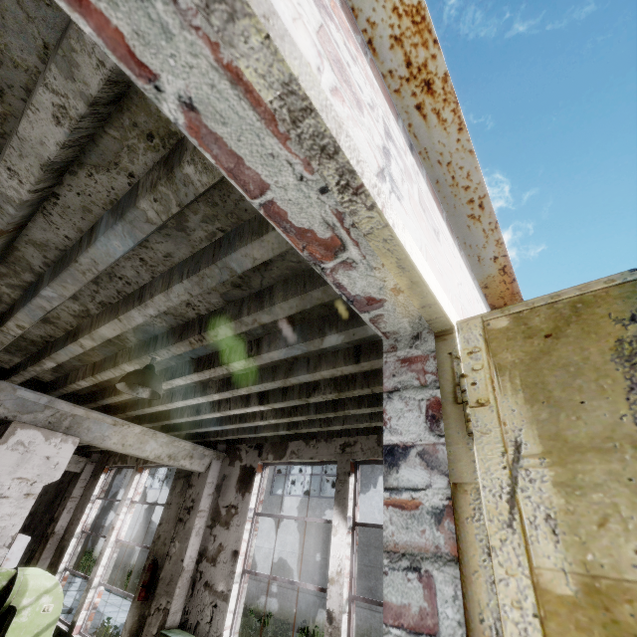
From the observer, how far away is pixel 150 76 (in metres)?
0.68

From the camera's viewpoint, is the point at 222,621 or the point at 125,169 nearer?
the point at 125,169

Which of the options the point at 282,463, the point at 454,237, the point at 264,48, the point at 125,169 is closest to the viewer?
the point at 264,48

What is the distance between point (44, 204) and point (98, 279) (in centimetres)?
72

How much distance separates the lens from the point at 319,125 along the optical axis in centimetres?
70

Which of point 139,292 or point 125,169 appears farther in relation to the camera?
point 139,292

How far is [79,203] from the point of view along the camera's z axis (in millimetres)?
1984

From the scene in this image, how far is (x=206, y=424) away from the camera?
559 cm

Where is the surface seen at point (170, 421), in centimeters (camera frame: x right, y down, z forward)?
(-255, 178, 549)

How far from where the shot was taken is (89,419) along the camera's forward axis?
480cm

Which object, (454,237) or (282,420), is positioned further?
(282,420)

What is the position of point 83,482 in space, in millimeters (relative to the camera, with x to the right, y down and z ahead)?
(-6859, 4771, 9281)

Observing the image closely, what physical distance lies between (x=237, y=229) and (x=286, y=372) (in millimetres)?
1865

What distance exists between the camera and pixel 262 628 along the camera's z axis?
39.9ft

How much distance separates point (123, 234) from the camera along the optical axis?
1.93m

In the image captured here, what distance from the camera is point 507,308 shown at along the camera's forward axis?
1.11m

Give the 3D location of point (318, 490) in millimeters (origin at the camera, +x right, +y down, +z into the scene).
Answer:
(-53, 18244, 33844)

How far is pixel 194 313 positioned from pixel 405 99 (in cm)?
227

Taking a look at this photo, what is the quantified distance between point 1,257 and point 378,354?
3.15 meters

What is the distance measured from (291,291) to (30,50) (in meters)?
1.67

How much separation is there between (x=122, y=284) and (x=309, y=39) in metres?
2.47

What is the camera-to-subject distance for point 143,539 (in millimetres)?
21641

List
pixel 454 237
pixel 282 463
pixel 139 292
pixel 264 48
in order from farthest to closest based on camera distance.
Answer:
pixel 282 463, pixel 139 292, pixel 454 237, pixel 264 48
